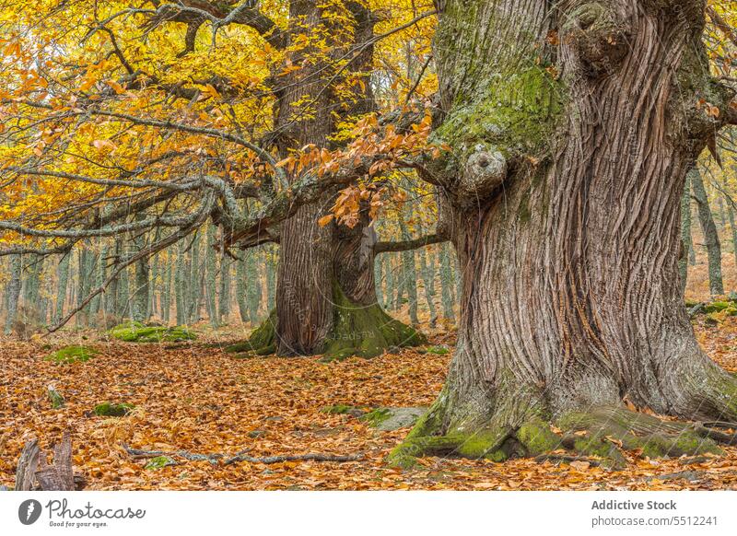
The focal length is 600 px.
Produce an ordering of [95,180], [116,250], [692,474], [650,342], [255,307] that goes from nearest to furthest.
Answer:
[692,474] → [650,342] → [95,180] → [116,250] → [255,307]

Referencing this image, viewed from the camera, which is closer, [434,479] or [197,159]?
[434,479]

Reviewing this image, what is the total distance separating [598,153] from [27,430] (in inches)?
233

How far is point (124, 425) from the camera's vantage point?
18.7ft

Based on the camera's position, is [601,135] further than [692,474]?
Yes

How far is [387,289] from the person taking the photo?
29359 mm

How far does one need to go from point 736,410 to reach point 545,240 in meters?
2.04

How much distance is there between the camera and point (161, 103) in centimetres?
735

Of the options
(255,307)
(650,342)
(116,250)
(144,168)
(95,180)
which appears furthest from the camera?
(255,307)

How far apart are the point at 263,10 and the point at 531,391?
1054cm

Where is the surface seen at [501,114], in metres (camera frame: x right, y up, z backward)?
(1.07, 1.24, -4.80)

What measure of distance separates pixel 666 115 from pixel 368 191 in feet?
8.60

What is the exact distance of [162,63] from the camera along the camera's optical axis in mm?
10695

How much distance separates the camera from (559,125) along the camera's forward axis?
482cm

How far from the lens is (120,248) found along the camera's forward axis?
415 inches

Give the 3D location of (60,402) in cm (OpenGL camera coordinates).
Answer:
(-373, -162, -721)

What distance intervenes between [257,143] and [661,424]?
301 inches

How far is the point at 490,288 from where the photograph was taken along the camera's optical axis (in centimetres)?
496

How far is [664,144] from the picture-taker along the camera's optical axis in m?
4.91

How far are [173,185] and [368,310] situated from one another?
240 inches

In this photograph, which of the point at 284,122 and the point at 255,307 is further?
the point at 255,307

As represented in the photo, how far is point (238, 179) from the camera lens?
23.3ft

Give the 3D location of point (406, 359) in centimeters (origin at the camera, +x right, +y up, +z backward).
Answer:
(68, -163, -1061)
